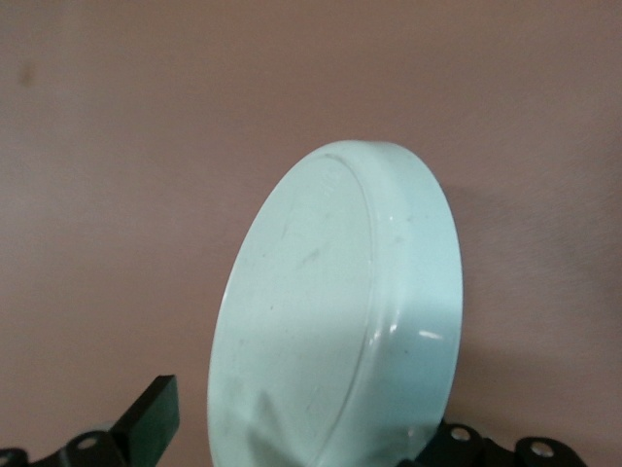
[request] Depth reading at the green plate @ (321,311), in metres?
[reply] 0.126 m
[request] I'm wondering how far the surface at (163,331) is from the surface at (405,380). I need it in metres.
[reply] 0.240 m
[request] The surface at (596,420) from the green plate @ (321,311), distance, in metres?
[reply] 0.153 m
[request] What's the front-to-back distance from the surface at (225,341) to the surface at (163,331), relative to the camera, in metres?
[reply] 0.106 m
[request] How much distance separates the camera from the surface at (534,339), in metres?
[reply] 0.190 m
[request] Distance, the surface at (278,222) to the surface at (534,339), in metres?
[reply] 0.142 m
